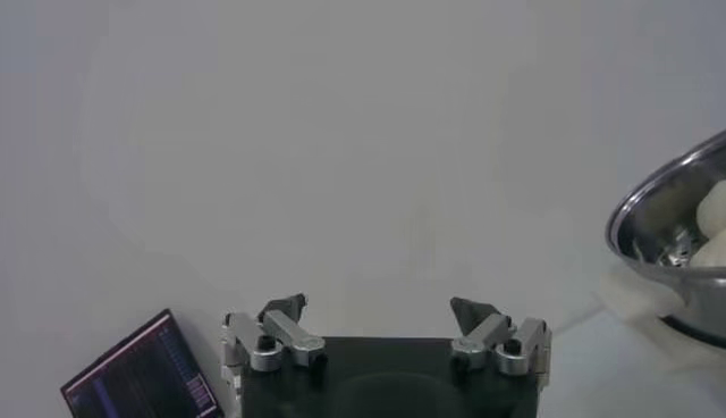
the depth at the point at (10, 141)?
The depth is 30.5in.
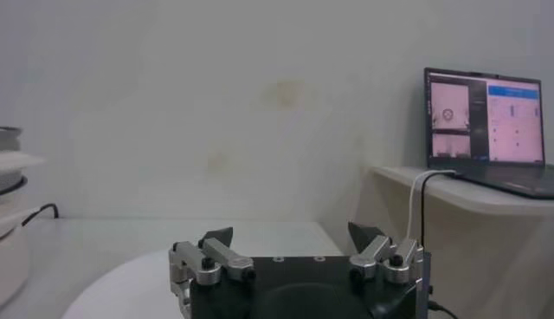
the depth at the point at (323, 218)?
The depth is 29.7in.
